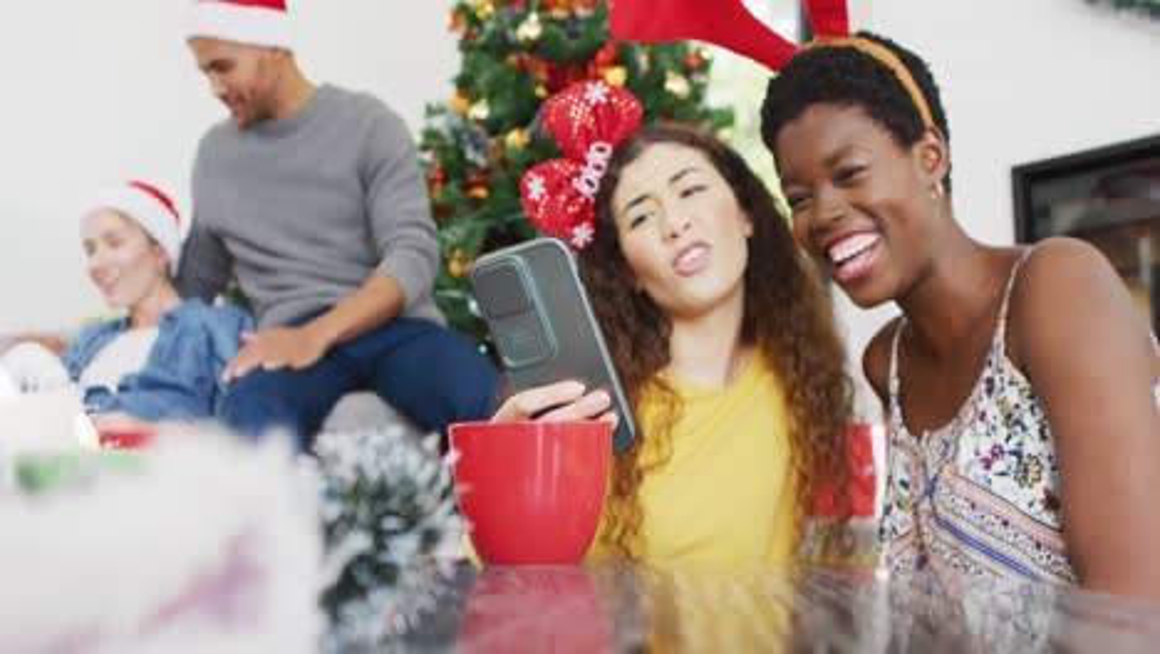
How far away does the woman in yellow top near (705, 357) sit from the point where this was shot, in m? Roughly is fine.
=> 1.96 m or so.
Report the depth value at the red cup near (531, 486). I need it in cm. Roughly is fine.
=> Depth: 147 cm.
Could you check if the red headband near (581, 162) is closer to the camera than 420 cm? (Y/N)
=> Y.
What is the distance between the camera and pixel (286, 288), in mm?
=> It's about 3476 mm away.
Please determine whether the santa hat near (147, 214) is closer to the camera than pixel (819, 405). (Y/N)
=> N.
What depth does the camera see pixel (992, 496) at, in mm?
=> Pixel (992, 496) sits about 1637 mm away.
